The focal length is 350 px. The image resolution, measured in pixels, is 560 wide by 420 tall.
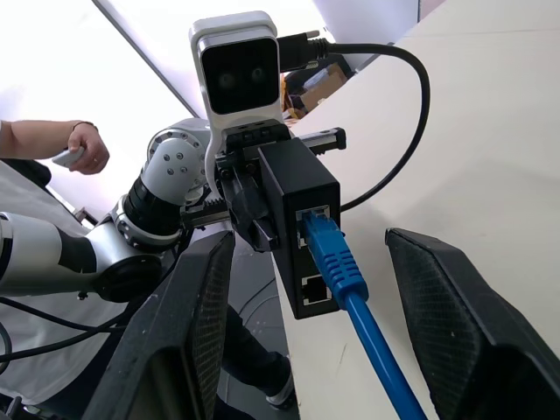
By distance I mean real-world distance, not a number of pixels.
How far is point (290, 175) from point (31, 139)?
0.817 metres

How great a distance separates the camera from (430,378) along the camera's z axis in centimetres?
7.5

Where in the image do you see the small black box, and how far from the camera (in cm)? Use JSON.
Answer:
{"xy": [297, 220], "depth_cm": 12.7}

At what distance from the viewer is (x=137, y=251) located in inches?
12.65

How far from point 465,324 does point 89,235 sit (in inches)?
13.42

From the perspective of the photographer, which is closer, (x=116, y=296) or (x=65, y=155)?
(x=116, y=296)

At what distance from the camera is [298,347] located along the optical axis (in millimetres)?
272

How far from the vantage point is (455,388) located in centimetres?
6.5

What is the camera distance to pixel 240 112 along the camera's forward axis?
181mm

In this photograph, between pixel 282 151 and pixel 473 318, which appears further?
pixel 282 151

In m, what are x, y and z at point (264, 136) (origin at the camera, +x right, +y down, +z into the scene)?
(-0.006, -0.040, 0.186)

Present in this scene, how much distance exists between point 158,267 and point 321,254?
0.844ft

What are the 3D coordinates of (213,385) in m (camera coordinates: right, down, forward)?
(-0.013, 0.037, 0.072)

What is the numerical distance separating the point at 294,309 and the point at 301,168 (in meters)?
0.063

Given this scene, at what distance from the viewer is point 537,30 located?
0.375 meters

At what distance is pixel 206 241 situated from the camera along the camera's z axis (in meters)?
0.091

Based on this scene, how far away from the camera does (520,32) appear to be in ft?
1.288

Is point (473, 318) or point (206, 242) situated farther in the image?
point (206, 242)
